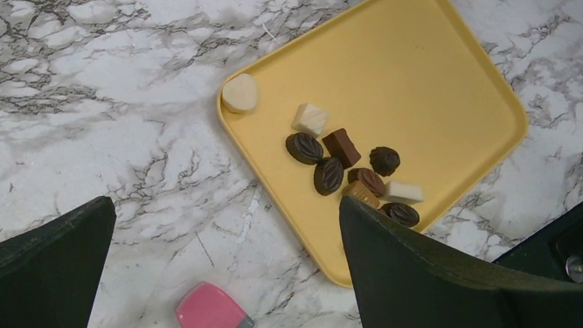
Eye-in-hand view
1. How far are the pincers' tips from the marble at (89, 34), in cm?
25.1
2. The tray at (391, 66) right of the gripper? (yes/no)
Yes
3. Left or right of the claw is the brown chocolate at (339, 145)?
right
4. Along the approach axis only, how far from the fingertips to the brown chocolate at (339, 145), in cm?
14.6
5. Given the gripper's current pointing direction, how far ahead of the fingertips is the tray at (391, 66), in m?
0.245
